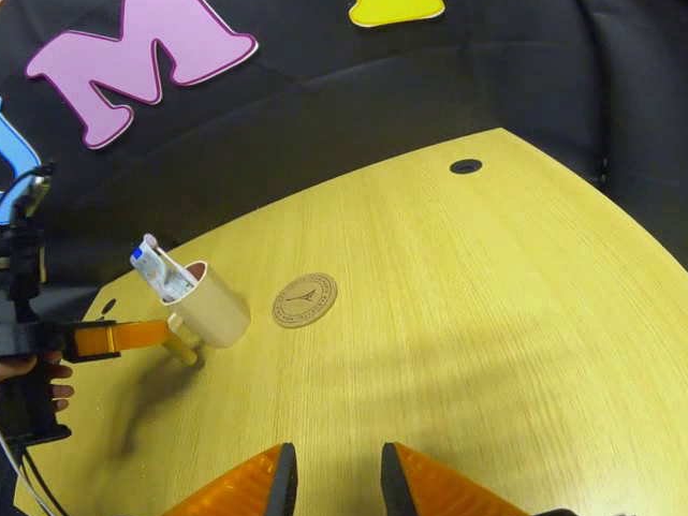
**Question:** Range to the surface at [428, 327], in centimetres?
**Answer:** 30.7 cm or so.

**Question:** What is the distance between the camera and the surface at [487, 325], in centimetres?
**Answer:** The surface at [487, 325] sits about 28.1 cm away.

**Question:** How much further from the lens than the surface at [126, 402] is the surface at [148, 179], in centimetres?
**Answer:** About 19.2 cm further away.

